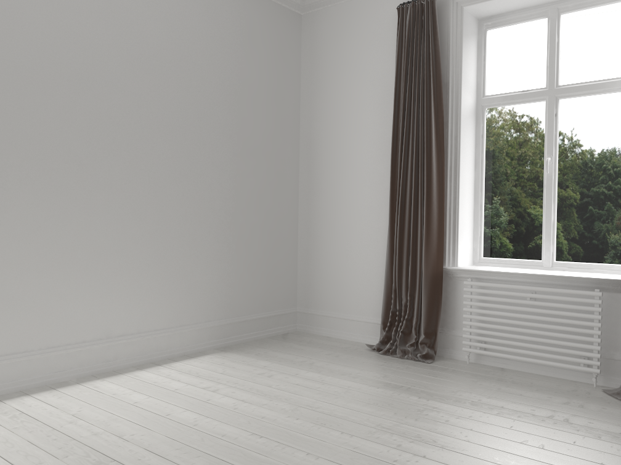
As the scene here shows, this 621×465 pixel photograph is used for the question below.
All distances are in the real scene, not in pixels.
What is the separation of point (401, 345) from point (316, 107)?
2.21m

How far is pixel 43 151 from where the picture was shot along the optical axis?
3208 mm

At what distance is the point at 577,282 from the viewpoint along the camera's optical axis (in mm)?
3487

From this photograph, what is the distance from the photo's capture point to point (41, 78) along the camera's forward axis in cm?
319

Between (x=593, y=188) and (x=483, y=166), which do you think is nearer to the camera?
(x=593, y=188)

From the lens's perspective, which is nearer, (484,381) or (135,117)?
(484,381)

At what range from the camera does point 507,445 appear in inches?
96.4

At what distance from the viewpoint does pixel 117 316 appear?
11.8 feet

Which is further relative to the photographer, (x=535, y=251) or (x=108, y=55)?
(x=535, y=251)

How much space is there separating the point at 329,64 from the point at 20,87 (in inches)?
101

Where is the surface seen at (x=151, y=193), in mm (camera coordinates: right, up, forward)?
(-1103, 271, 3786)

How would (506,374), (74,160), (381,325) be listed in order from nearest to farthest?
(74,160) → (506,374) → (381,325)

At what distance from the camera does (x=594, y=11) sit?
3.78 metres

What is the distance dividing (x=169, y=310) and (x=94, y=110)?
1.46m

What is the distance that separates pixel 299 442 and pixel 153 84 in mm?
2591

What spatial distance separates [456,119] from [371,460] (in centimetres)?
267

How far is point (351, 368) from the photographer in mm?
3731

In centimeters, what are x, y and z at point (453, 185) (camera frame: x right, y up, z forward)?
(107, 35, 408)

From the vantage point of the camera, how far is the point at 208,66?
4.15 metres

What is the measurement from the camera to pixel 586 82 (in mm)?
3794

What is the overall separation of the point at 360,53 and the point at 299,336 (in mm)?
2475

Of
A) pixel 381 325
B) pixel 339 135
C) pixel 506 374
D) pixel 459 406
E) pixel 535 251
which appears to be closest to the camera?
pixel 459 406

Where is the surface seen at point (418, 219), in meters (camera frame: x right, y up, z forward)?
(0.81, 0.09, 4.11)
